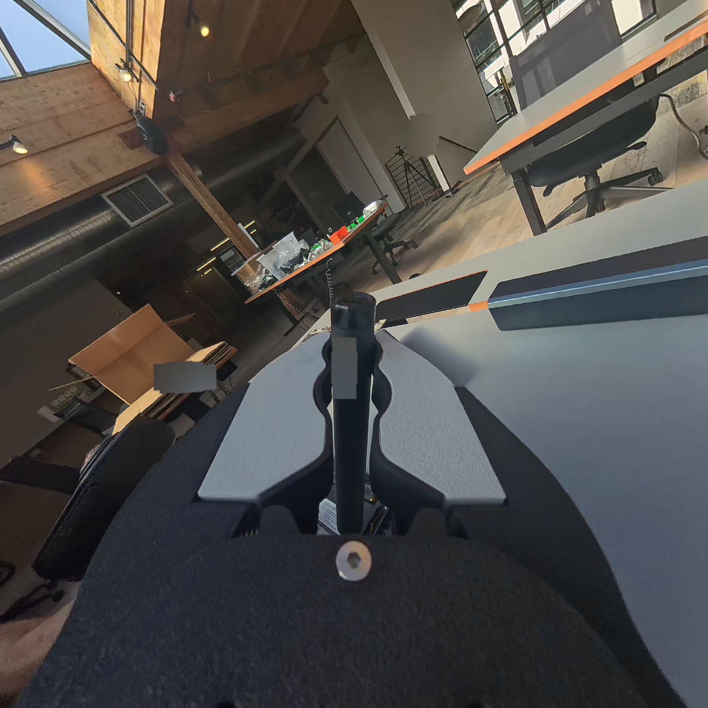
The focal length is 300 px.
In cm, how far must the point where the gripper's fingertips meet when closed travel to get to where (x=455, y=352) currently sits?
24.7

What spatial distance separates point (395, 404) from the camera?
87 mm

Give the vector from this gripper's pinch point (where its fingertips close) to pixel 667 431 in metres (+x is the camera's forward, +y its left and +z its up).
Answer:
(0.031, -0.185, -0.054)

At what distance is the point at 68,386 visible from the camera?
4616 mm

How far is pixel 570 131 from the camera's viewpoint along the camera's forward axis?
1.19 metres

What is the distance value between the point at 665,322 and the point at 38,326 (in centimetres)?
680.3

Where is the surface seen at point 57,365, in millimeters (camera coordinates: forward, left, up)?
(4709, 4697, -184)

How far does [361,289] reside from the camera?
404.6 cm

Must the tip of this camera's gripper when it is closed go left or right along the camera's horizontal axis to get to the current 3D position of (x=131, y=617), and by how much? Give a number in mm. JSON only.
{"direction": "left", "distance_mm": 32}

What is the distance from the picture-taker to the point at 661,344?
216 millimetres

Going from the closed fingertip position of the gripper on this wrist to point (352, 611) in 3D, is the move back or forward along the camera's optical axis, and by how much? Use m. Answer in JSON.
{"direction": "back", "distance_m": 0.100}

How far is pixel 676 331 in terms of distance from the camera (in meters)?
0.22

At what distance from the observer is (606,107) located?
109.0 cm

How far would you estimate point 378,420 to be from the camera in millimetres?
84

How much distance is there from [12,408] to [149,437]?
6382 millimetres

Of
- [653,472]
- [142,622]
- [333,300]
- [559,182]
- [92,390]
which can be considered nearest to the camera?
[142,622]

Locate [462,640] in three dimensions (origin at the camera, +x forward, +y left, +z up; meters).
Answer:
(0.041, -0.015, -0.040)

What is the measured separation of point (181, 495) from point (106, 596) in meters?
0.02

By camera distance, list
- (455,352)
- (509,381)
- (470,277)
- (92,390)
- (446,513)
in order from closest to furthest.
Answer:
(446,513) < (509,381) < (455,352) < (470,277) < (92,390)

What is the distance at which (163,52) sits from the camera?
3.11 meters

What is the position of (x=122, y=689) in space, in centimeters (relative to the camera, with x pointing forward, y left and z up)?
(3.7, 2.9, -4.2)

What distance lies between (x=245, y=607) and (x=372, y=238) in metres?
2.85

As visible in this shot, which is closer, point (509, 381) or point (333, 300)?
point (333, 300)

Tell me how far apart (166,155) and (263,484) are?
5548mm

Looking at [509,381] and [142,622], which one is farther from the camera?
[509,381]

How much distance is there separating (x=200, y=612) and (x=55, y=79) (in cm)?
585.8
